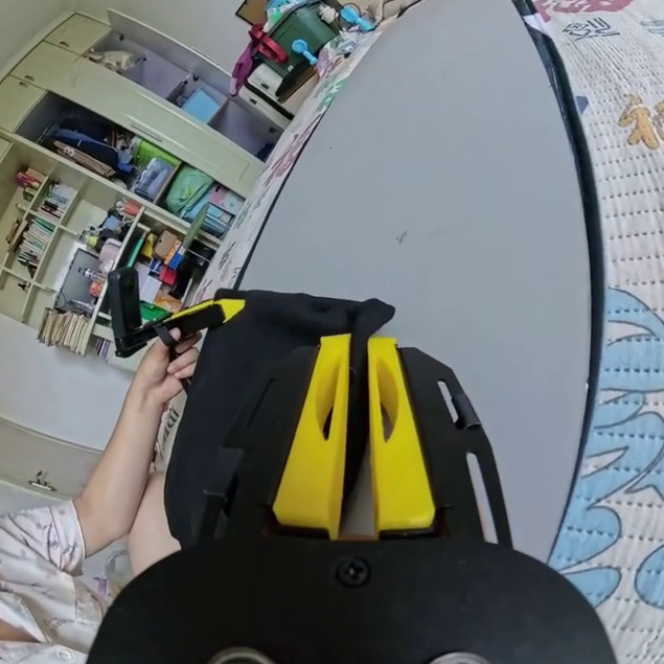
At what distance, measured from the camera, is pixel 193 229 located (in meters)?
2.633

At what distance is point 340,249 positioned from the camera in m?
0.372

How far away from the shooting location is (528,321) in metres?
0.165

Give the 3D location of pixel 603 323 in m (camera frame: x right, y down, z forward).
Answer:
(0.161, -0.007, 0.129)

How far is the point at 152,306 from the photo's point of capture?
3222 millimetres

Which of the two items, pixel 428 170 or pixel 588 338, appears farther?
pixel 428 170

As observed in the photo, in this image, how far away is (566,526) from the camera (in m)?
0.109

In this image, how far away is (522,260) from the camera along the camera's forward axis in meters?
0.181

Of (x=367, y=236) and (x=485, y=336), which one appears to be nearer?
(x=485, y=336)

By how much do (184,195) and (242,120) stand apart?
1.435 metres

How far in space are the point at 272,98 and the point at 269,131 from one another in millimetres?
1396

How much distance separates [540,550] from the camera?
10.9 cm

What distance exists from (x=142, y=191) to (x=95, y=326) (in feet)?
5.040

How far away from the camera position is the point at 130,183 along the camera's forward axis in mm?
2739

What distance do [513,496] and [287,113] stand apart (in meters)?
3.292

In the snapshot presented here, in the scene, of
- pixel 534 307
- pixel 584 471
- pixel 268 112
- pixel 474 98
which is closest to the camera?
pixel 584 471

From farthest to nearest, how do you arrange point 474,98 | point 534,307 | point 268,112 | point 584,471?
point 268,112 > point 474,98 > point 534,307 > point 584,471

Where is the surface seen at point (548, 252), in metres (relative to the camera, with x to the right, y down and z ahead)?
(0.147, -0.057, 0.165)

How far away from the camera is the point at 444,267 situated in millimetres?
235

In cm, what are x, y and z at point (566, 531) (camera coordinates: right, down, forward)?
(12.9, 11.1, 10.8)

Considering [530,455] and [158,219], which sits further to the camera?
[158,219]

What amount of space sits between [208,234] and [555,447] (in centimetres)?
358.3

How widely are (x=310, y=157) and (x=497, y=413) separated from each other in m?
0.725
